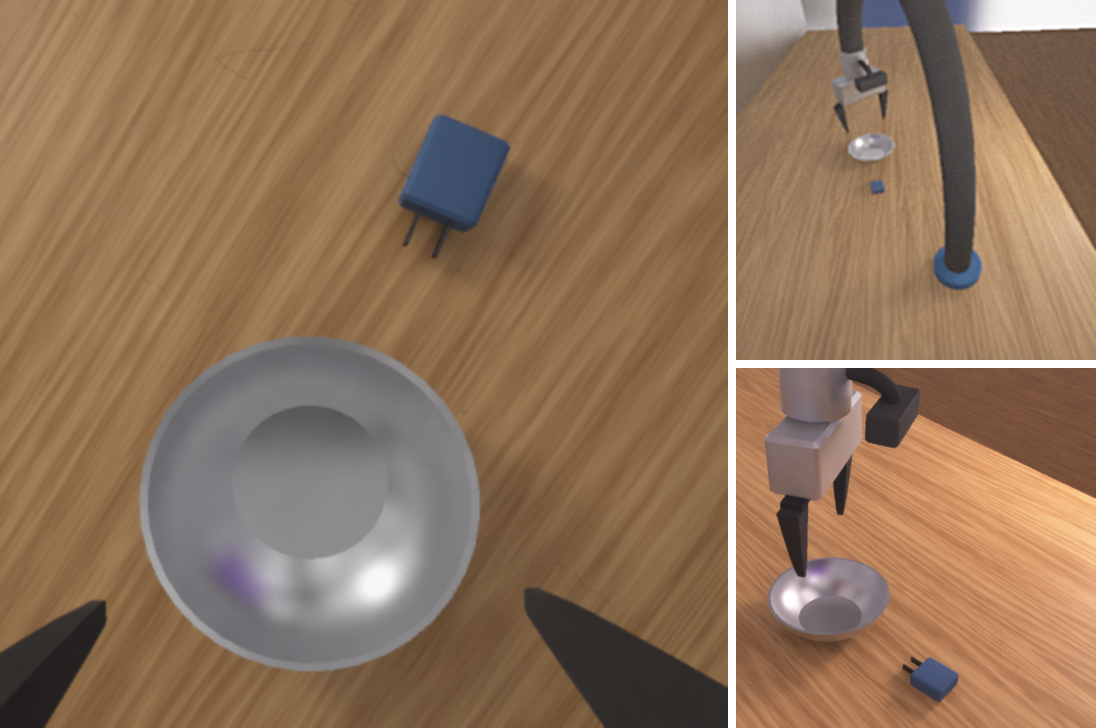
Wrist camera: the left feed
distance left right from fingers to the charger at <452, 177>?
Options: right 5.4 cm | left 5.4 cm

right 5.4 cm

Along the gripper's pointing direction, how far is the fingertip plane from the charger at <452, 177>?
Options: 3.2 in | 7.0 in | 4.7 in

3.2 in

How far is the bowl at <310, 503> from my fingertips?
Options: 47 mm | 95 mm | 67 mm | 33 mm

95 mm

